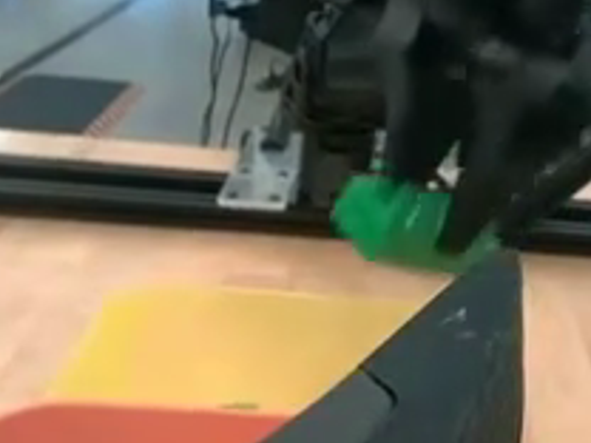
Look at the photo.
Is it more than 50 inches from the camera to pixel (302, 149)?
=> No
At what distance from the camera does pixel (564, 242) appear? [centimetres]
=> 70.7
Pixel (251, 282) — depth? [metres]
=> 0.646
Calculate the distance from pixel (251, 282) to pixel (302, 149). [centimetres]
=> 13.2
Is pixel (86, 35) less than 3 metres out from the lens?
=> No
